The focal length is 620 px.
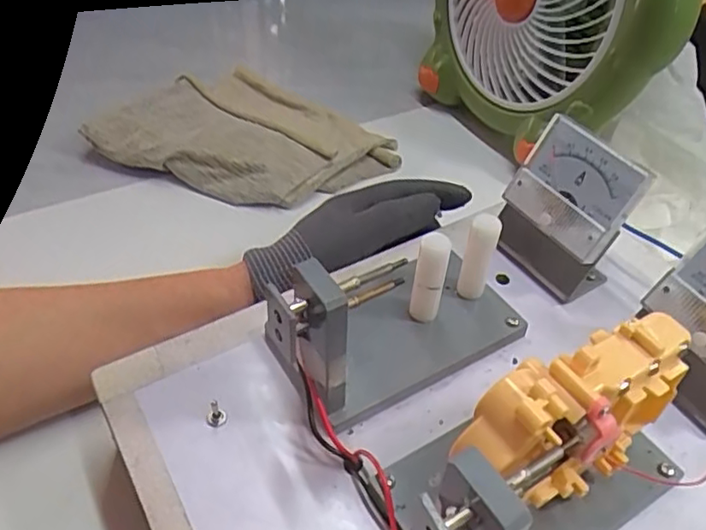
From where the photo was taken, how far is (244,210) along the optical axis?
1.638ft

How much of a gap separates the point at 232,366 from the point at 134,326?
2.71 inches

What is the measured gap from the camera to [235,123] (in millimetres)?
548

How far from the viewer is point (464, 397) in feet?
0.974

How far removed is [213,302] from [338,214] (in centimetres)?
9.2

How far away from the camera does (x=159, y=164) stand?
0.496 m

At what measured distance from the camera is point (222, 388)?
29.7 centimetres

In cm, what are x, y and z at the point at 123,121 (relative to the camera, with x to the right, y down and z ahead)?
(-19.3, -12.0, 52.0)

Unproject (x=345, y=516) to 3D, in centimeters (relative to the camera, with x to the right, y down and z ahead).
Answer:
(-0.3, 10.5, 25.7)

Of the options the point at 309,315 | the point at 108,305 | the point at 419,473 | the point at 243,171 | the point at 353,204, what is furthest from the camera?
the point at 243,171

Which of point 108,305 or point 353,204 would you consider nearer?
point 108,305

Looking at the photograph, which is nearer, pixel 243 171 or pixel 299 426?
pixel 299 426

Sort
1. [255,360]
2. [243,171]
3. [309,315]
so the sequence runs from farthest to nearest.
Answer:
[243,171] > [255,360] > [309,315]

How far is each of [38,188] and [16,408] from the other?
0.879 ft

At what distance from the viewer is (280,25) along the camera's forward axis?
0.855 metres

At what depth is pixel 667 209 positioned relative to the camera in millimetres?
444

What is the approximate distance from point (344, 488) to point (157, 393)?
98 millimetres

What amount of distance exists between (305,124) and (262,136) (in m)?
0.047

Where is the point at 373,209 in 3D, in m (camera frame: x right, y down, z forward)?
(0.012, -0.034, 0.378)

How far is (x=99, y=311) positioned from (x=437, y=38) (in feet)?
1.302

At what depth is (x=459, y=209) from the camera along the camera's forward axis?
1.320 feet

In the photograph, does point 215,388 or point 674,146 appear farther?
point 674,146

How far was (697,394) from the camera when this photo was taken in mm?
285
